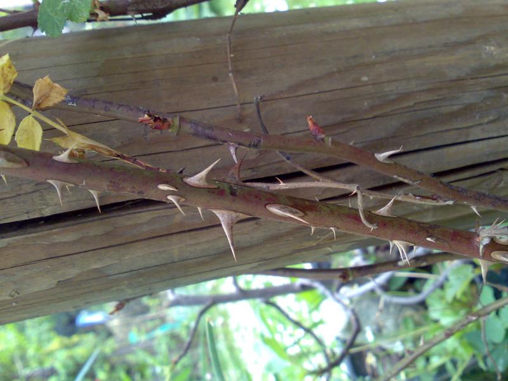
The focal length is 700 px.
Estimate the actual length of the small thorn seen at x=228, y=224. (Unit: cm) Number only.
Answer: 1.7
the small twig seen at x=359, y=270, width
(Unit: cm) Number only.
Answer: 0.5
The small thorn seen at x=228, y=224: how wide, in cm? Number only.
Answer: 0.9
